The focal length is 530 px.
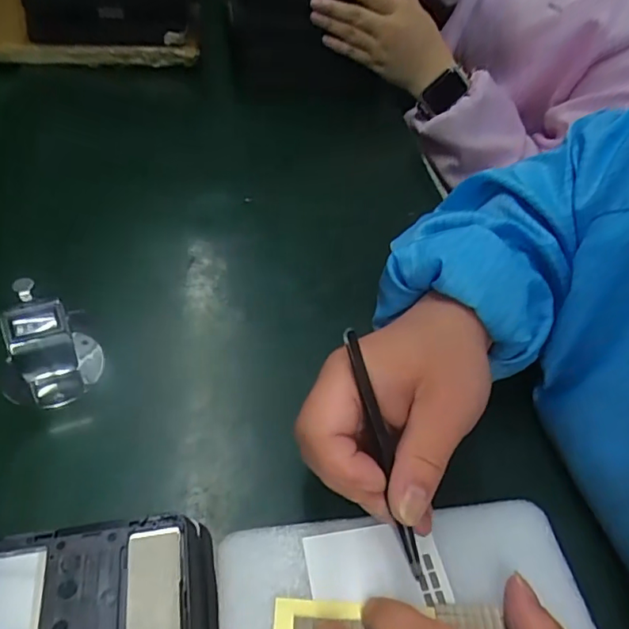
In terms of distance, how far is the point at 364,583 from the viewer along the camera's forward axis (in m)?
0.241

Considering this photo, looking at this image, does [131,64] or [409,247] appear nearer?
[409,247]

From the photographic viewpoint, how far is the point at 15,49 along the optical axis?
50.3 centimetres

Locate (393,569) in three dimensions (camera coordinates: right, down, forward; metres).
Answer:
(0.037, 0.119, 0.247)

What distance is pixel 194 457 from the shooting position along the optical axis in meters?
0.282

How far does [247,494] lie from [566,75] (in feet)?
1.638

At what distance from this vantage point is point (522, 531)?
10.47 inches

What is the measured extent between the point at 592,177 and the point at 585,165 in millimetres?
11

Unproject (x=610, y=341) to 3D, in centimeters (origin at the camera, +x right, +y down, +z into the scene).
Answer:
(14.8, 1.4, 26.4)

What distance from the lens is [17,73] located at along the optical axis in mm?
517

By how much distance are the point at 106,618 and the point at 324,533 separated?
11.3 cm

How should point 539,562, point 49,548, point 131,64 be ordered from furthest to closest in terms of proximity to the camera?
point 131,64, point 539,562, point 49,548

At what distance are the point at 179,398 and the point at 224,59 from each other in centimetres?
38.9

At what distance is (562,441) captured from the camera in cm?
29.9

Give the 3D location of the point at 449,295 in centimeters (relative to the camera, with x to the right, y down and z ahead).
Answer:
(6.9, -1.0, 27.0)

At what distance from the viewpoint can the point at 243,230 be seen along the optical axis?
1.361 feet

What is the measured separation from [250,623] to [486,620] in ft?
0.337

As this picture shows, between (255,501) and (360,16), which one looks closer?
(255,501)

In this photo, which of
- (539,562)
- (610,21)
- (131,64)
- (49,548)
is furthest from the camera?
(131,64)

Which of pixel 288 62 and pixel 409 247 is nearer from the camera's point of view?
pixel 409 247

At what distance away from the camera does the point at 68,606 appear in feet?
0.542

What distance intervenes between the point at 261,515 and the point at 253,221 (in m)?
0.240

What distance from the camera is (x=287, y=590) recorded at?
0.235m
